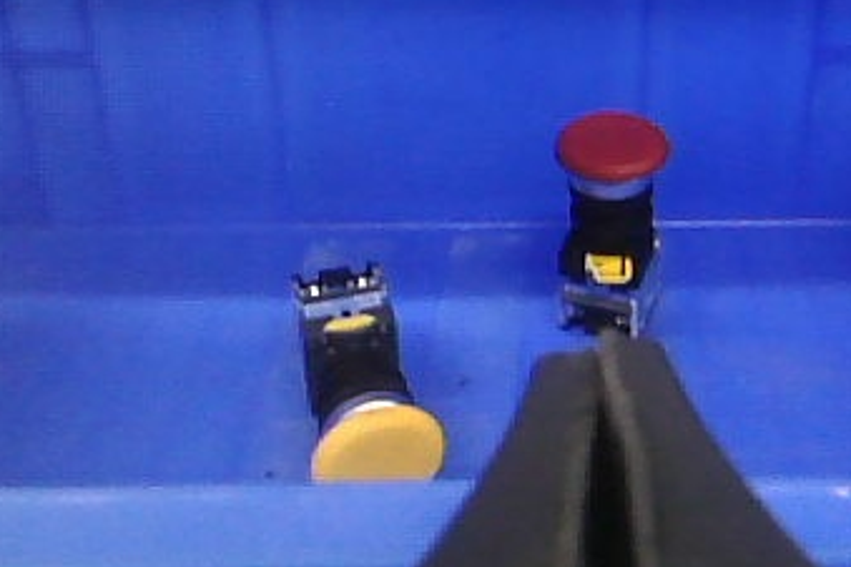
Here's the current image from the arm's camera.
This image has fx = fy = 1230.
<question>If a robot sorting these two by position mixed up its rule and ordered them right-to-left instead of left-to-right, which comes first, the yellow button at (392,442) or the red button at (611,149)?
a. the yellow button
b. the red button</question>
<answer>b</answer>
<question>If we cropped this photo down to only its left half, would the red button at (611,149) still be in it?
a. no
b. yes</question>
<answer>a</answer>
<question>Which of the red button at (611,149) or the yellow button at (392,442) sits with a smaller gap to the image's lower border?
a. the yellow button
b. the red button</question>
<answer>a</answer>
